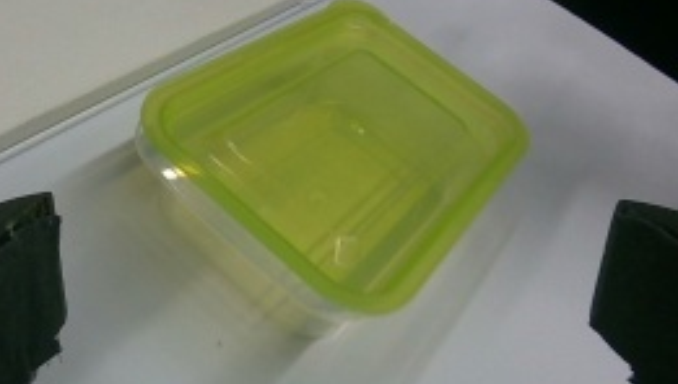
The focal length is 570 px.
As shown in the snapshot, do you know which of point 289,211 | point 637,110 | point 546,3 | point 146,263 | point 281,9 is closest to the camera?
point 146,263

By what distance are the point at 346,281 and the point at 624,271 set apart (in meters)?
0.153

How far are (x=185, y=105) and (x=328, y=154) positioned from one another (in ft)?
0.310

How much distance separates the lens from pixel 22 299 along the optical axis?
7.2 centimetres

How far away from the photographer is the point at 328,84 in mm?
298

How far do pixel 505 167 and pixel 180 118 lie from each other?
0.431 ft

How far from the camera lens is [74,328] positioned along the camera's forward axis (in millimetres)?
176

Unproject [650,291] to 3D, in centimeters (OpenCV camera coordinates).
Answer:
(4.2, 1.4, 8.1)

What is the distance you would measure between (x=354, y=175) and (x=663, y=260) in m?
0.198

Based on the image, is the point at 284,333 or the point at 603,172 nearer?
the point at 284,333

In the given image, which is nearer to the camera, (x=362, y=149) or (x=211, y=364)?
(x=211, y=364)

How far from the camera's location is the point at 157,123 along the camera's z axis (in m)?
0.179

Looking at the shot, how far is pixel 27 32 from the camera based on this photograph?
9.15 inches

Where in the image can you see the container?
(336,149)

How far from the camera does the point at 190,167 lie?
0.567 feet

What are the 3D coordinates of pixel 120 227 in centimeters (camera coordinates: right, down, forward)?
(-8.3, 1.3, 20.7)

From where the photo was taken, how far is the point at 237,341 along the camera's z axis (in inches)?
7.74

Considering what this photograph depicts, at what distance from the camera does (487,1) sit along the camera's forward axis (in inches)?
18.11
